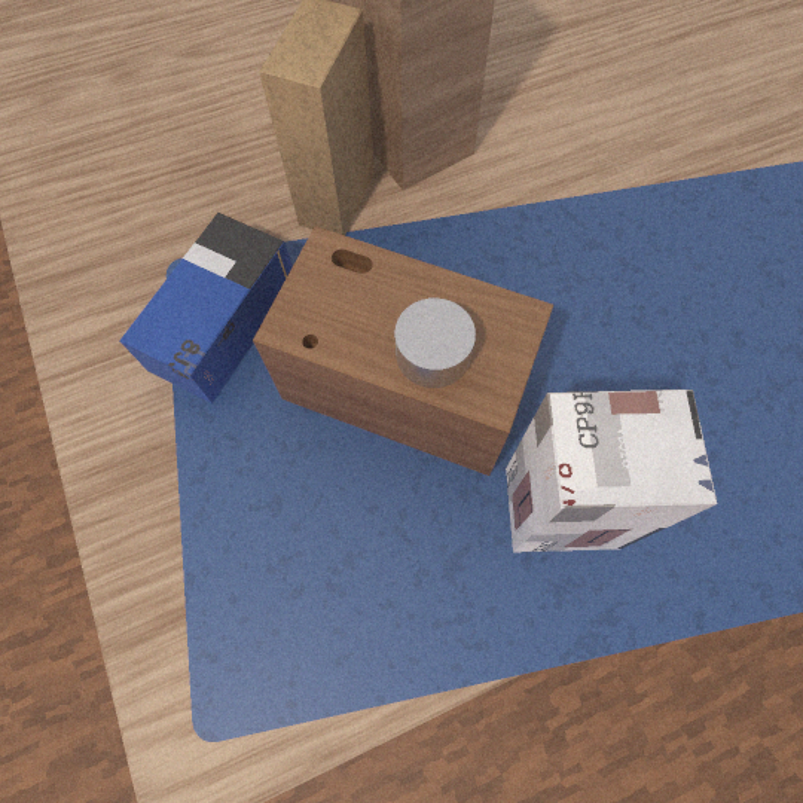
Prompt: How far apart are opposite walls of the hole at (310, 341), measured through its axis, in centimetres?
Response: 0.8 centimetres.

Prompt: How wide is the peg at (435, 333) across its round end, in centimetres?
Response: 3.5 centimetres.

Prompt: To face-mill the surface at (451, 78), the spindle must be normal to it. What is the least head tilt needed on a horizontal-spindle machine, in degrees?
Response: 0°.

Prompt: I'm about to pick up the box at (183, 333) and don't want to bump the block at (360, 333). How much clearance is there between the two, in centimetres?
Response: 2.8 centimetres.

